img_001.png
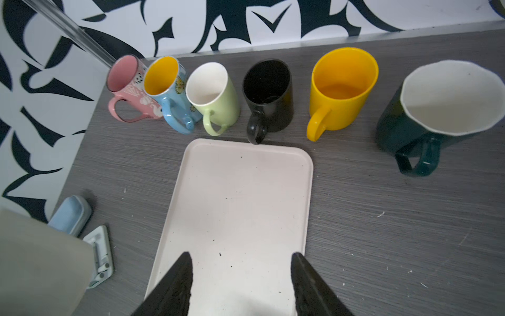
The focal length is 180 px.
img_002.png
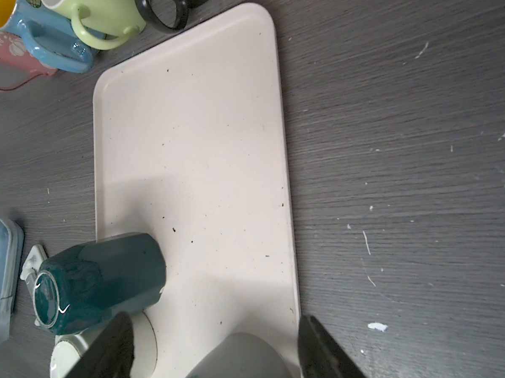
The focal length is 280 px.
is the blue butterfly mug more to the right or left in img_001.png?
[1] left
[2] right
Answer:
1
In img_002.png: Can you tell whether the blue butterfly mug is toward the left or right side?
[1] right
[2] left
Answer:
2
